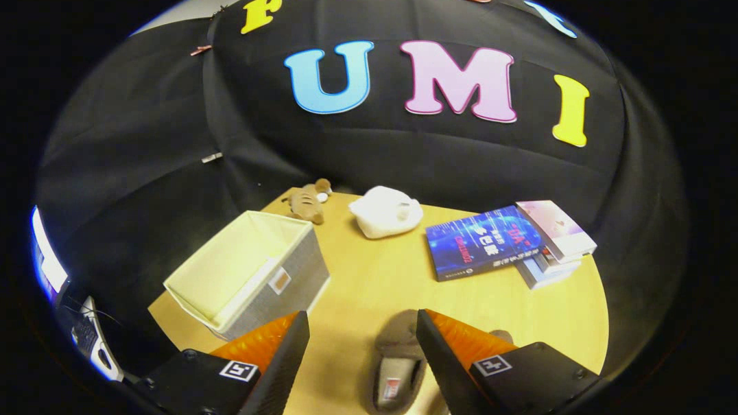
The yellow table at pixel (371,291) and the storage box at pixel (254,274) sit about 30 centimeters from each other.
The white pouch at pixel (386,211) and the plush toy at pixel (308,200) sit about 29 centimeters from each other.
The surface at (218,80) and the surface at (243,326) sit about 118 centimeters from each other.
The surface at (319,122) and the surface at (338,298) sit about 68 centimeters from each other.
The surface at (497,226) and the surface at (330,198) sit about 58 centimeters from each other.
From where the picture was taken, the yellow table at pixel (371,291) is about 44 centimeters away.
